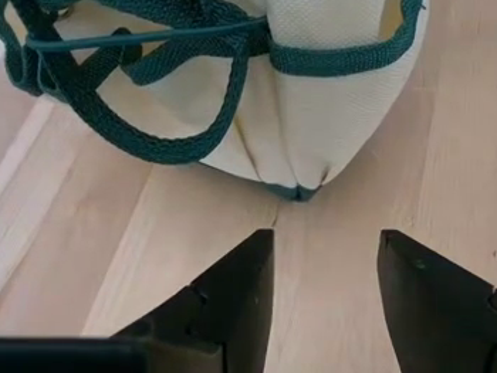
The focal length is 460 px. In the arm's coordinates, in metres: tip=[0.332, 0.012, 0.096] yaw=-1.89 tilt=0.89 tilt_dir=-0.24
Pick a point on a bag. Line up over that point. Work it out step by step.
Bag: pixel (236, 51)
Spot straight below the gripper: (332, 334)
Offset right in the picture ≈ -0.023 m
Offset up in the picture ≈ 0.059 m
Picture right, in the arm's axes = (cos(yaw), sin(yaw)) = (cos(-1.89), sin(-1.89)) = (-0.314, -0.949)
Picture up, in the arm's axes = (-sin(yaw), cos(yaw)) = (0.949, -0.314)
Move = offset right * picture right + offset up * picture up = -0.023 * (-0.314, -0.949) + 0.059 * (0.949, -0.314) = (0.063, 0.003) m
New position = tip + move = (0.332, 0.012) + (0.063, 0.003) = (0.395, 0.015) m
Length of the move = sqrt(0.063^2 + 0.003^2) = 0.063 m
Lined up before the move (within 0.02 m)? 0.063 >= 0.02, so no
